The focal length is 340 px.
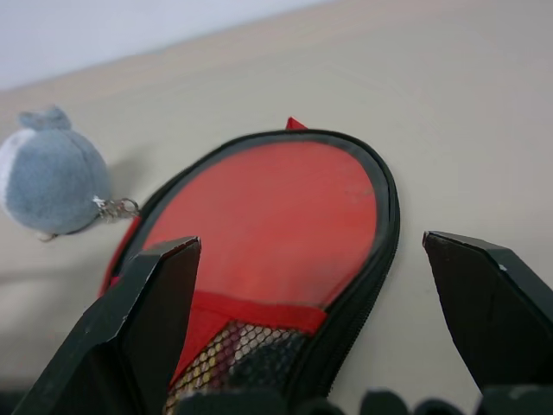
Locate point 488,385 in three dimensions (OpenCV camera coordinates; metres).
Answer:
(0.047, 0.038, 0.073)

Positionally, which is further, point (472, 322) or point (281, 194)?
point (281, 194)

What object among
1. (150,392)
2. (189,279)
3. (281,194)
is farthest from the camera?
(281,194)

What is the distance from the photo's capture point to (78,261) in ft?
0.776

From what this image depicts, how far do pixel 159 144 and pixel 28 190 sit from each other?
0.392ft

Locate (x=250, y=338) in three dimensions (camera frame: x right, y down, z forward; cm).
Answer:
(-1.0, 5.7, 14.9)

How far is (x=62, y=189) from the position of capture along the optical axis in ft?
0.783

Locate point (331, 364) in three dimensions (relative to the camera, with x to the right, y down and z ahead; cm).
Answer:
(2.5, 6.6, 14.1)

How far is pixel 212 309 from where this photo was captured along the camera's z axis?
0.518 ft

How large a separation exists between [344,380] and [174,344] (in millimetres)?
92

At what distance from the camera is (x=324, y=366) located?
14.0 centimetres

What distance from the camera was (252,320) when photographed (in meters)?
0.154

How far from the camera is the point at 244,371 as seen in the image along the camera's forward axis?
132 mm

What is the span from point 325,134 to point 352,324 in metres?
0.145

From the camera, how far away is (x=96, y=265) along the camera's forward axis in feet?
0.752

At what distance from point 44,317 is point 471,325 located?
232 mm

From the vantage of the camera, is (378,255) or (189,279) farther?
(378,255)

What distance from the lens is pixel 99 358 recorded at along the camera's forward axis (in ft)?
0.187

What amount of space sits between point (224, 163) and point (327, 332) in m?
0.158

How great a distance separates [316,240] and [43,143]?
0.639 feet

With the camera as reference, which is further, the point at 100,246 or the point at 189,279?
the point at 100,246

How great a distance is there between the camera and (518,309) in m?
0.064

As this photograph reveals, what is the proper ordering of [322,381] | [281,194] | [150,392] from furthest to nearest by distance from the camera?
[281,194]
[322,381]
[150,392]
